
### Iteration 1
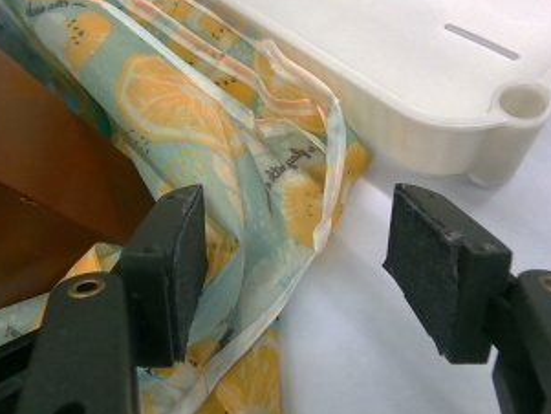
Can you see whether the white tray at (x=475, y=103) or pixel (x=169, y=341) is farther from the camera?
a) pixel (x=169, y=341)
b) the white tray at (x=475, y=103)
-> b)
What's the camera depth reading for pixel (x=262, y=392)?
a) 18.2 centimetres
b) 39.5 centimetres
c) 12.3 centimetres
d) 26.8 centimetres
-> c)

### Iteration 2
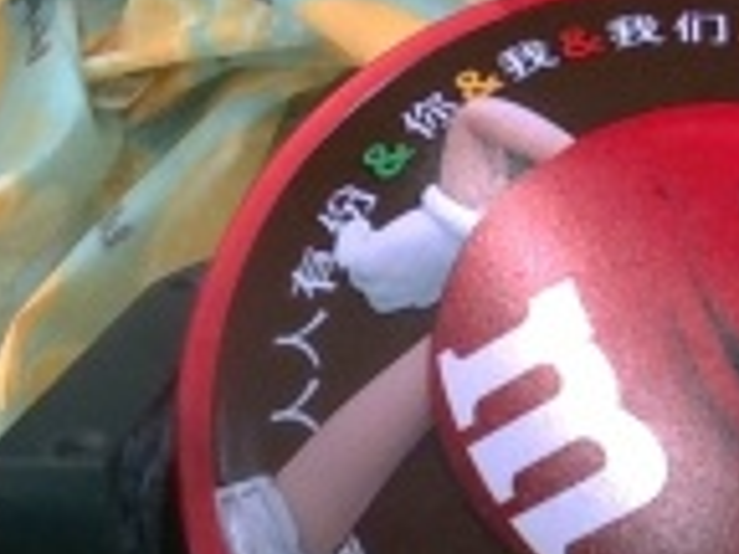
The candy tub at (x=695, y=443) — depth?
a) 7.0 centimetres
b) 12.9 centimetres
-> a)
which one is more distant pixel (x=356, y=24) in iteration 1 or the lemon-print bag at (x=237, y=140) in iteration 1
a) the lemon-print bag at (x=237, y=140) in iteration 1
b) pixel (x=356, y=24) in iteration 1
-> b)
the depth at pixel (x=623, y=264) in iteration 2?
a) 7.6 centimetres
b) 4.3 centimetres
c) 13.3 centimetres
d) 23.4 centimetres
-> a)
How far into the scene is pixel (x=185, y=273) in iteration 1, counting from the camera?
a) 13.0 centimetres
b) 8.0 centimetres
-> b)
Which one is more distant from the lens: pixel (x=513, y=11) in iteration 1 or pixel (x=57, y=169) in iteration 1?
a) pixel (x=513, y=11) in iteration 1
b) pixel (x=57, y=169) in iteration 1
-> a)
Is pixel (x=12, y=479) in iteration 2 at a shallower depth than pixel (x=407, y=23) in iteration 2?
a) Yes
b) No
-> a)
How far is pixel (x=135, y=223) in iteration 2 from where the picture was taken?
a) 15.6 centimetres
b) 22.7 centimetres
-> b)
